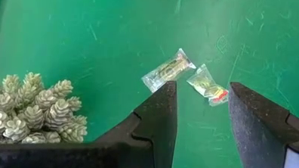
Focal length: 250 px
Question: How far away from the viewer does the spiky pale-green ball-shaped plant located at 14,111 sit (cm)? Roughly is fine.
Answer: approx. 26 cm

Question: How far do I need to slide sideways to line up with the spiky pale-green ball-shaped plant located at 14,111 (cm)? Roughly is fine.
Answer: left 19 cm

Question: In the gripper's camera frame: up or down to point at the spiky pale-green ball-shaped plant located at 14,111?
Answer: down

